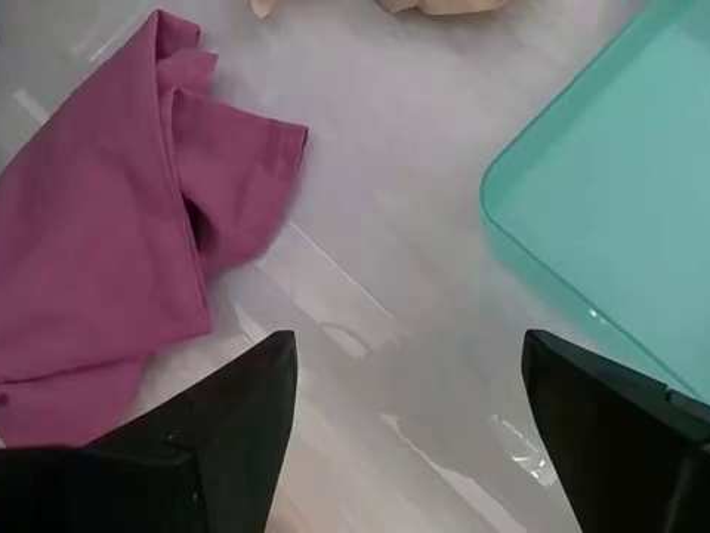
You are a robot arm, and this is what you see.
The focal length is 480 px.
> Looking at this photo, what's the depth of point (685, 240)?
The range from the camera to point (685, 240) is 23.7 cm.
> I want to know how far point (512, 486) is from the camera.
Point (512, 486) appears at a camera distance of 23.0 cm.
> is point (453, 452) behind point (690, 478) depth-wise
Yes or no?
Yes.
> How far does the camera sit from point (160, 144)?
Seen from the camera, point (160, 144) lies at a depth of 24.6 cm.
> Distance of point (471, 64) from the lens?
Looking through the camera, point (471, 64) is about 26.9 cm away.
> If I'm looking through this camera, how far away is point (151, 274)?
In camera coordinates, point (151, 274) has a depth of 25.2 cm.
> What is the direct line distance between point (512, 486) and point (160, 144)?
Point (160, 144) lies at a distance from point (512, 486) of about 24.3 cm.
